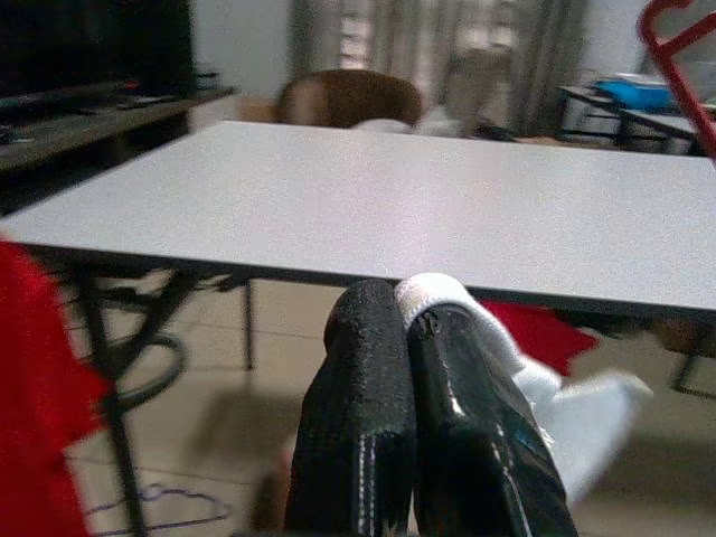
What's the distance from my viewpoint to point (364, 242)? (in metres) 0.459 metres
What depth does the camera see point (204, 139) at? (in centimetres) 83.4 centimetres
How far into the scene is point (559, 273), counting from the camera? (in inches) 16.5 inches
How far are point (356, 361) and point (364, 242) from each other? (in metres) 0.396 metres
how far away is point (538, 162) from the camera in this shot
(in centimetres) 82.1 centimetres
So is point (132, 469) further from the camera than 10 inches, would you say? yes
